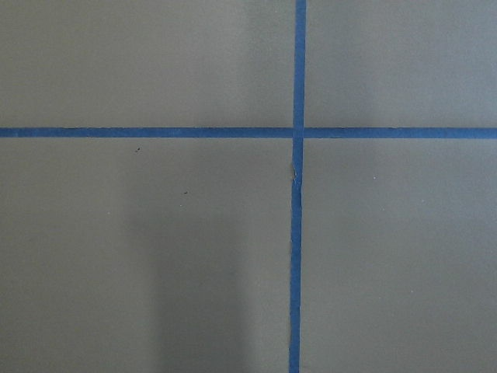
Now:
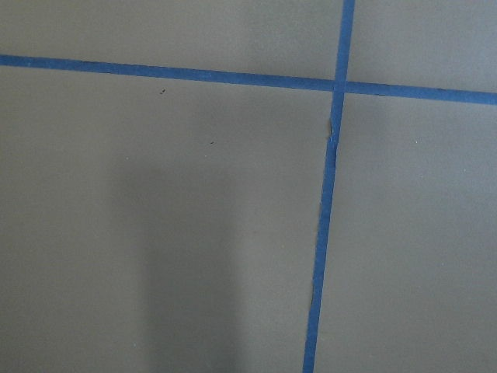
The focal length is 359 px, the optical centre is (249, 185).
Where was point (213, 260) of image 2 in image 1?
[194, 303]
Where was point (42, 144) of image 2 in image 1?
[31, 206]
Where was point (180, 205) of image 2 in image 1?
[160, 253]
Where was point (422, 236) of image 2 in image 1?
[390, 266]
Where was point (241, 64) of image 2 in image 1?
[206, 120]
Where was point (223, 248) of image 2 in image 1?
[203, 291]
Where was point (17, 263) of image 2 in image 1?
[12, 318]
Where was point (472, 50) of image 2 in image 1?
[416, 91]
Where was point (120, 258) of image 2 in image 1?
[107, 307]
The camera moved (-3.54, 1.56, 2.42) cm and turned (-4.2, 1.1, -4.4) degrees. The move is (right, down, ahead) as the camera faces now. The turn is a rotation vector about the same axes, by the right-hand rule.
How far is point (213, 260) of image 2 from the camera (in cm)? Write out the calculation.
Same point in image 1: (194, 303)
Lens distortion: small
With the camera's turn undone = (194, 303) rotated by (4.2, -1.1, 4.4) degrees = (180, 270)
Disparity in x = 180 - 213 = -33 px
Pixels from centre = 180 - 249 = -69 px
Depth = (focal length * move right - pixels from centre * move ahead) / disparity = (359 * (-3.54) - (-69) * 2.42) / (-33) = (-1270.86 - (-166.98)) / (-33) = -1103.88 / (-33) = 33.5 cm
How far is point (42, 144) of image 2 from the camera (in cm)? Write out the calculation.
Same point in image 1: (31, 206)
Lens distortion: small
With the camera's turn undone = (31, 206) rotated by (4.2, -1.1, 4.4) degrees = (21, 163)
Disparity in x = 21 - 42 = -21 px
Pixels from centre = 21 - 249 = -228 px
Depth = (focal length * move right - pixels from centre * move ahead) / disparity = (359 * (-3.54) - (-228) * 2.42) / (-21) = (-1270.86 - (-551.76)) / (-21) = -719.1 / (-21) = 34.2 cm
